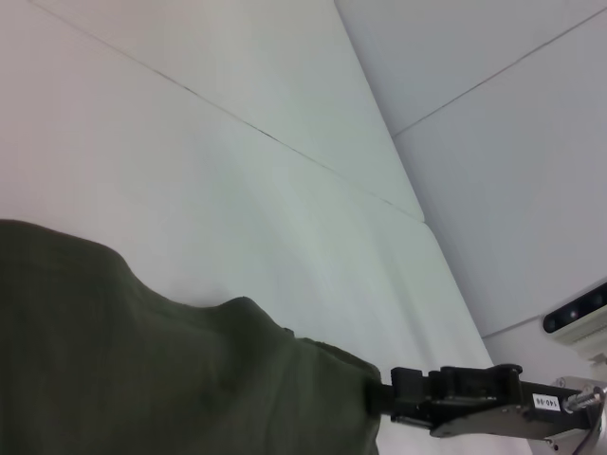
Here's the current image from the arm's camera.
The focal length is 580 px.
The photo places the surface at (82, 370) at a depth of 22.2 cm.
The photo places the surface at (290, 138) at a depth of 61.8 cm.
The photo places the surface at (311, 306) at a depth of 47.5 cm.
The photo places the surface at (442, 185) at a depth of 97.1 cm.
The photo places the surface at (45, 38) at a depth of 35.6 cm.
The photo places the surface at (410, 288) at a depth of 71.2 cm.
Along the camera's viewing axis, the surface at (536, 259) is 87.7 cm out.
